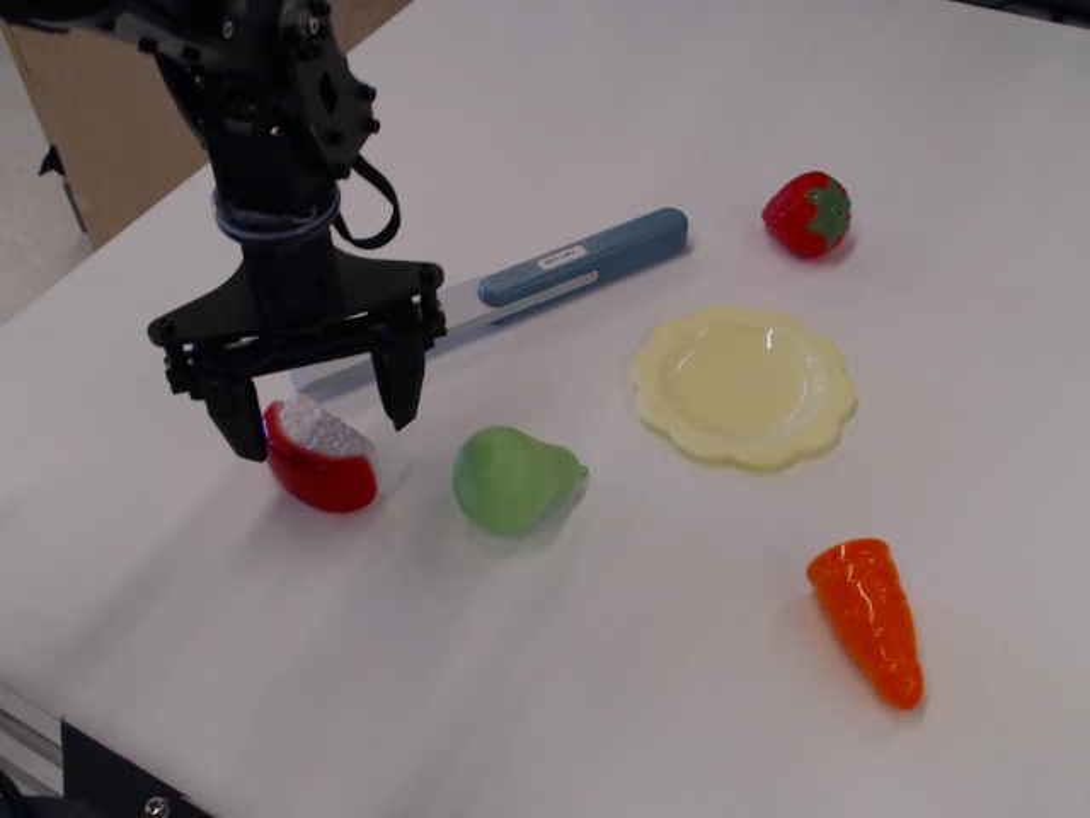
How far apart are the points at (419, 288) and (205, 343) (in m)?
0.078
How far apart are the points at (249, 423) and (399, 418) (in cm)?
5.8
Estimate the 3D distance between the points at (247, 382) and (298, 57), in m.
0.132
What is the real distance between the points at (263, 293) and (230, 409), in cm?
5.2
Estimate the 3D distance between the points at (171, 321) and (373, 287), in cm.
7.0
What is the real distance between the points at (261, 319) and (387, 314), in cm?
4.7
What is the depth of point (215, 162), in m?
0.310
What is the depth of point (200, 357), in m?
0.360
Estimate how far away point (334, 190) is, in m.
0.332
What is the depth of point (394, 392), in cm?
39.3
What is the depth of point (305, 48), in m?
0.278
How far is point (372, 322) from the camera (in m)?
0.382
